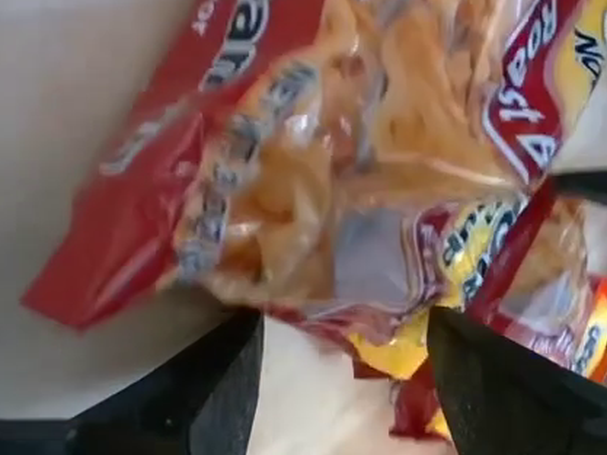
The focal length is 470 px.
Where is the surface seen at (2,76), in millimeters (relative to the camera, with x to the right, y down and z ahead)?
(-39, -20, 61)

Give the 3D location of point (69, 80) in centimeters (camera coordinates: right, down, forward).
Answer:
(-3.3, -2.1, 6.7)

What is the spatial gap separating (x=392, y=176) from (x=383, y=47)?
0.022 m

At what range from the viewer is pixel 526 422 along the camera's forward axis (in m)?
0.067

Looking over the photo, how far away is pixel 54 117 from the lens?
0.221 feet

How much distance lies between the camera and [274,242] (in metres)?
0.079

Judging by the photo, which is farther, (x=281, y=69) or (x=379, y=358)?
(x=379, y=358)

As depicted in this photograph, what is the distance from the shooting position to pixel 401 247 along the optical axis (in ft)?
0.285

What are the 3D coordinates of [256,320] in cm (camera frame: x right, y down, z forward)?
(-1.0, 1.9, 9.7)

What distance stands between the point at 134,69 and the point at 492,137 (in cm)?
6.7

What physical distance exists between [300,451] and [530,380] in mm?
97

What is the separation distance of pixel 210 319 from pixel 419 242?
4.7 centimetres

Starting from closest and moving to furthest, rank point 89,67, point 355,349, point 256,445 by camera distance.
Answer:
point 89,67, point 355,349, point 256,445

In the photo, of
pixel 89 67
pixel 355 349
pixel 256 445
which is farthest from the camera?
pixel 256 445

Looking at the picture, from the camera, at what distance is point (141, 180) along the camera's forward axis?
69 mm

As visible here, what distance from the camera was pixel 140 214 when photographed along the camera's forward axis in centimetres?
6.9

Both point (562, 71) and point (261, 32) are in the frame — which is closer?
point (261, 32)

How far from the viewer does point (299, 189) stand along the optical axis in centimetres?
7.8

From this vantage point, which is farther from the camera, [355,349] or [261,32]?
[355,349]

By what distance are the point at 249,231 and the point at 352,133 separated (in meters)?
0.024

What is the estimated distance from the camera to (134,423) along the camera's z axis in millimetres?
56

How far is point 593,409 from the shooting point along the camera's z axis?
61 millimetres

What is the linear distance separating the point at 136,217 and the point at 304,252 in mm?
28
